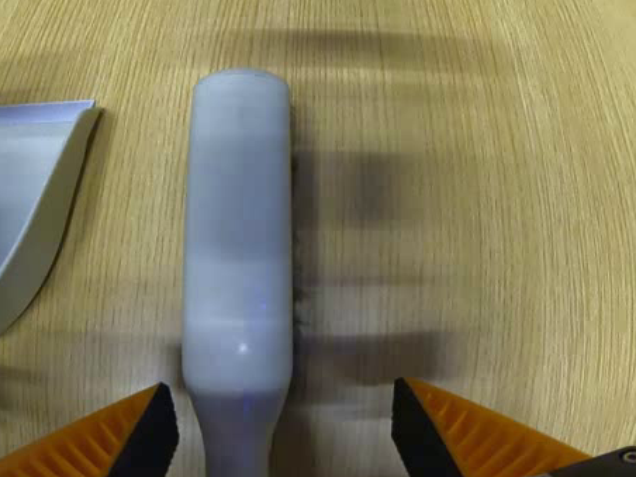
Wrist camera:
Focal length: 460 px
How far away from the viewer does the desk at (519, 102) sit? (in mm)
194 millimetres.
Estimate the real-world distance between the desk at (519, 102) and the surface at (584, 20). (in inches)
approx 4.0 inches
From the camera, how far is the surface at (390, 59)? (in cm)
Somewhere near 19.3 centimetres.
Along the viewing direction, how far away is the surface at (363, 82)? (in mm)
Its depth is about 189 millimetres.
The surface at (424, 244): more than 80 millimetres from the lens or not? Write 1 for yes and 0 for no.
1
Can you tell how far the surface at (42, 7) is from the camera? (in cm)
18.8 centimetres.
